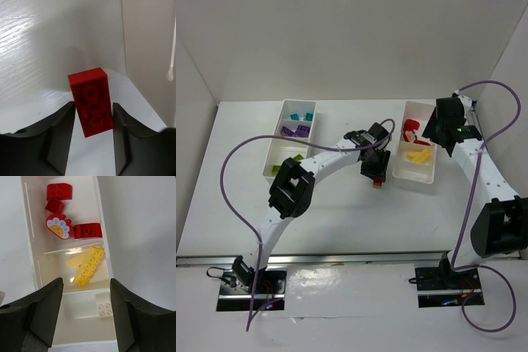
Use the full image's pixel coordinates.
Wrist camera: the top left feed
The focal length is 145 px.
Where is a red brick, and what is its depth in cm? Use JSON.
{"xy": [92, 106], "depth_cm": 13.5}
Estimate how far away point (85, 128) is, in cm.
14.2
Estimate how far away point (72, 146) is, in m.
0.208
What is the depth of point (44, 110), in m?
0.166
